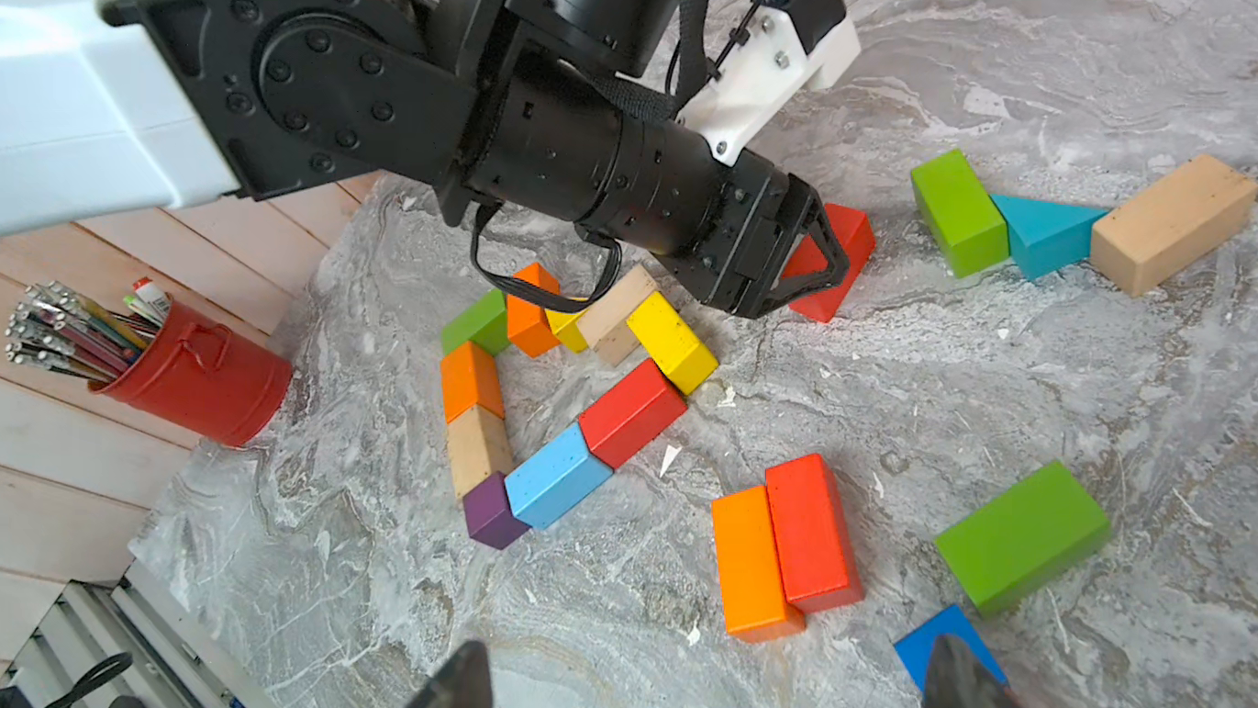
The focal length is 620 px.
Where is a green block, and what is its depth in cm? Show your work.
Position in the image: (1038, 528)
Endpoints: (959, 582), (1089, 495)
Size in the image = √((1089 - 959)² + (582 - 495)²) = 156 px
Actual size ≈ 6.1 cm
Distance from the camera = focal length · actual size / size in the image = 620 · 6.1 / 156 = 24.2 cm
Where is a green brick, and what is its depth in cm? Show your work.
Position in the image: (959, 210)
Endpoints: (933, 160), (989, 267)
Size in the image = √((989 - 933)² + (267 - 160)²) = 121 px
Actual size ≈ 6.5 cm
Distance from the camera = focal length · actual size / size in the image = 620 · 6.5 / 121 = 33.3 cm
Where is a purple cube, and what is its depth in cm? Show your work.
Position in the image: (494, 528)
Endpoints: (477, 486), (506, 546)
Size in the image = √((506 - 477)² + (546 - 486)²) = 67 px
Actual size ≈ 3.9 cm
Distance from the camera = focal length · actual size / size in the image = 620 · 3.9 / 67 = 36.1 cm
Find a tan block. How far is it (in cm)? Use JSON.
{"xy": [1185, 214], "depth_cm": 27.9}
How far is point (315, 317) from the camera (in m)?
0.652
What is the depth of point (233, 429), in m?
0.569
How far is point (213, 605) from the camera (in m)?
0.488
